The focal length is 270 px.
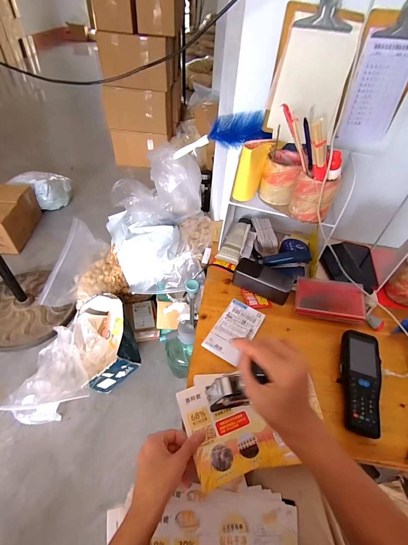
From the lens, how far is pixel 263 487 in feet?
1.378

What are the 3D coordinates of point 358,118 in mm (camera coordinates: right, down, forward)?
(339, -337, 593)

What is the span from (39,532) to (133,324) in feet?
1.958

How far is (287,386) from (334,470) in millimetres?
104

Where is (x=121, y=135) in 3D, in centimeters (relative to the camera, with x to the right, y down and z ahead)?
(-53.7, -89.3, 176.4)

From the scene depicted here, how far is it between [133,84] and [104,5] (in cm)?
34.2

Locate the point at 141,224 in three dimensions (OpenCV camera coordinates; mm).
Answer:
(-240, -183, 1046)

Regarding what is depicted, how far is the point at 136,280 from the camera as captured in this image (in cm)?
100.4

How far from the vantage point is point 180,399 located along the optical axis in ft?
1.478

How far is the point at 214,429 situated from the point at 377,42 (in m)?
0.754

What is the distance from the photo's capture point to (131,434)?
2.850 feet

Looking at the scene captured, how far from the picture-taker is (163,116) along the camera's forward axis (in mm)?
1723

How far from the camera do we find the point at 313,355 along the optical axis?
0.522 m

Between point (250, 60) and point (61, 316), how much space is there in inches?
41.29

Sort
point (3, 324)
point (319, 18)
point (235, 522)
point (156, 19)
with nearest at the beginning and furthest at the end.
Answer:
point (235, 522) → point (319, 18) → point (3, 324) → point (156, 19)

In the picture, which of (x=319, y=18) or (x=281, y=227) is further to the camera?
(x=281, y=227)

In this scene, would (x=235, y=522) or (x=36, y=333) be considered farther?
(x=36, y=333)

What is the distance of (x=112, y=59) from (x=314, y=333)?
5.890 ft

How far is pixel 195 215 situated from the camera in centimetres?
105.3

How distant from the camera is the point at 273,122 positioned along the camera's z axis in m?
0.554

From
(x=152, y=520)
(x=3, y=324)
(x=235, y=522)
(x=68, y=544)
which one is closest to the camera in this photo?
(x=152, y=520)

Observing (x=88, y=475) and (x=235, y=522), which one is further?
(x=88, y=475)

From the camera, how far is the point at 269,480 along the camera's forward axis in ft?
1.391
